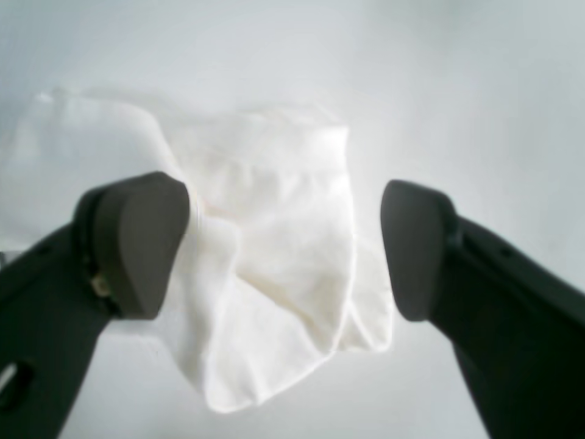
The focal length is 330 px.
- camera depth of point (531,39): 21.1 cm
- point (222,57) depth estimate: 21.9 cm
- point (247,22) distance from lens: 21.8 cm
